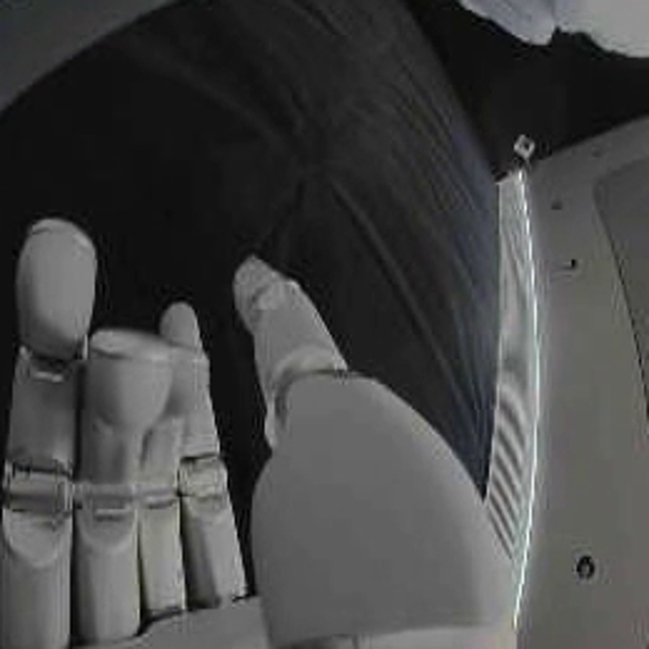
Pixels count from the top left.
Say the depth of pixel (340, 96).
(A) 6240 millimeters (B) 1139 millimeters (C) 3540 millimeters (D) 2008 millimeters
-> B
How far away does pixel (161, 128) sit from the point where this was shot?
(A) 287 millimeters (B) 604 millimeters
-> B
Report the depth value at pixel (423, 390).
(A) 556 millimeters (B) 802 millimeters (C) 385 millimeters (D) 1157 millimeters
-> D
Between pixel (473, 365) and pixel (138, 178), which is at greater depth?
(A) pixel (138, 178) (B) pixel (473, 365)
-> B
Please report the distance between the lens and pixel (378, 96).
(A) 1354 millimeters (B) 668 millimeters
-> A
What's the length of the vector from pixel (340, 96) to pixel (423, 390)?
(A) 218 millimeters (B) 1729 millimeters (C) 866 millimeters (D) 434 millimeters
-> C
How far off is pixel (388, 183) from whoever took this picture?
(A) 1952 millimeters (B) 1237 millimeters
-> B
